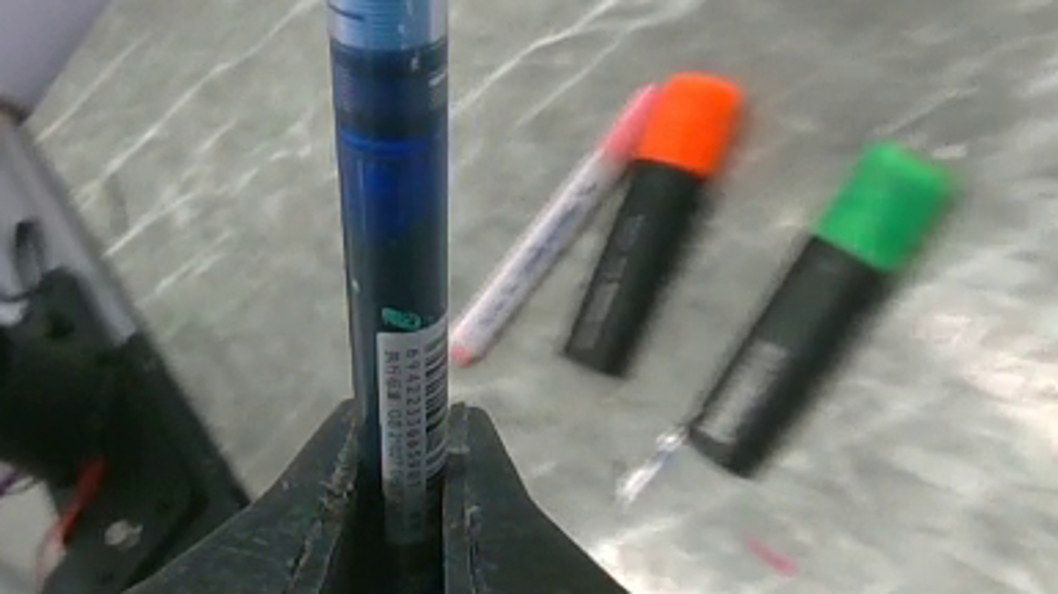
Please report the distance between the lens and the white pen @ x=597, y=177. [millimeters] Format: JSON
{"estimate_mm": 387}
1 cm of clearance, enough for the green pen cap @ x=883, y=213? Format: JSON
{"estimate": false}
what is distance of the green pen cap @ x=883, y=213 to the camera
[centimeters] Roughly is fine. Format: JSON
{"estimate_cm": 31}
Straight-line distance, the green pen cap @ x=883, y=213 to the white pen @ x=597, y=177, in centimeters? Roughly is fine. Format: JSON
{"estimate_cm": 11}
